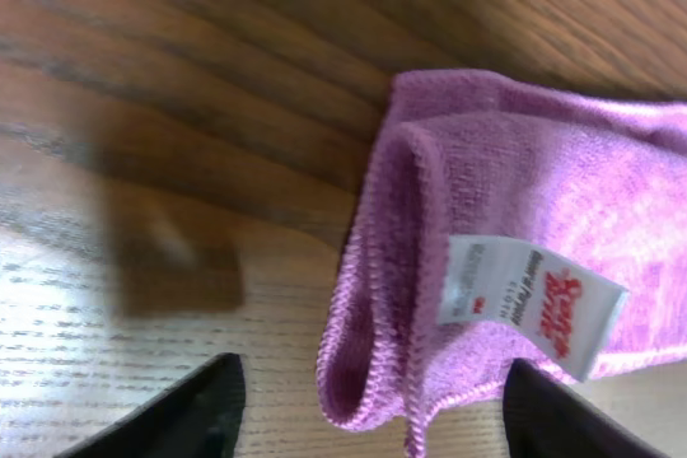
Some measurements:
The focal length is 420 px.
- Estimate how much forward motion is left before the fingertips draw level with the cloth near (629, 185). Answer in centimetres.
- around 5.6 centimetres
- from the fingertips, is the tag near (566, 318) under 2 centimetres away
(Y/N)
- N
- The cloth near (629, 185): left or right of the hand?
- right
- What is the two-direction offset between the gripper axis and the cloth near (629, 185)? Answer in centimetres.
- right: 8.4 centimetres; up: 2.7 centimetres
